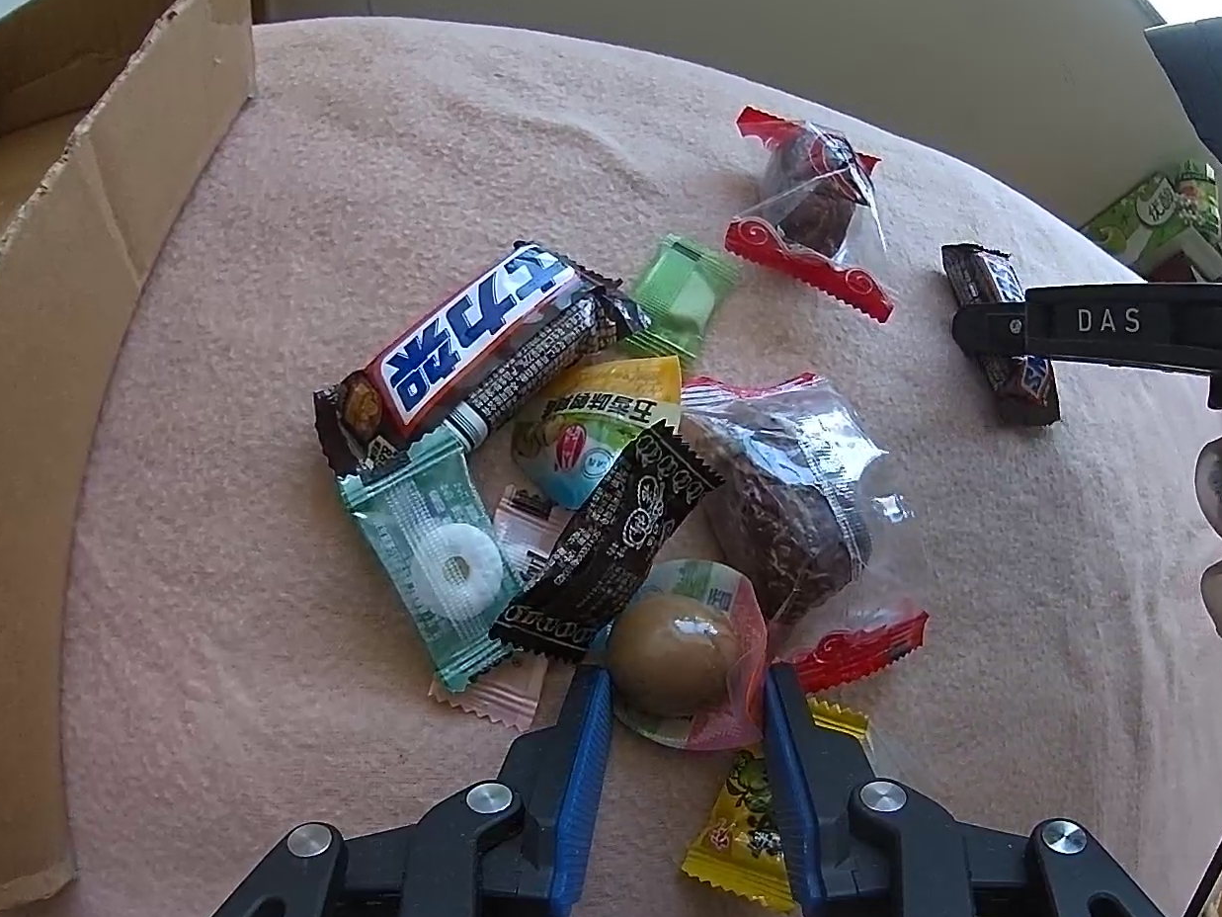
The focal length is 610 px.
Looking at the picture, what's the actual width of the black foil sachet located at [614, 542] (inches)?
0.7 in or so.
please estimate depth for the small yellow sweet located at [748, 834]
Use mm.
The camera is 112 mm from the small yellow sweet located at [748, 834].
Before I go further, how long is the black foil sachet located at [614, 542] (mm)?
I'd guess 51 mm.
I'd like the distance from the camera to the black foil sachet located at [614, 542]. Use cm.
11.4 cm from the camera.
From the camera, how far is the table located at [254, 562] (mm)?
About 105 mm.
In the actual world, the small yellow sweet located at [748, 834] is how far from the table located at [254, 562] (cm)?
Approximately 11.8 cm.
